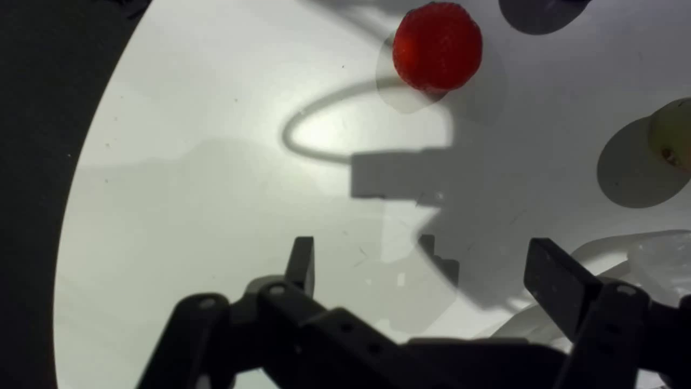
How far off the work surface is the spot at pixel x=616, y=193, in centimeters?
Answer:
0.0
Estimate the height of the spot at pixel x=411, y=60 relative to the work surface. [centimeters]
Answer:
3.8
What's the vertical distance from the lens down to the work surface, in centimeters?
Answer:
24.7
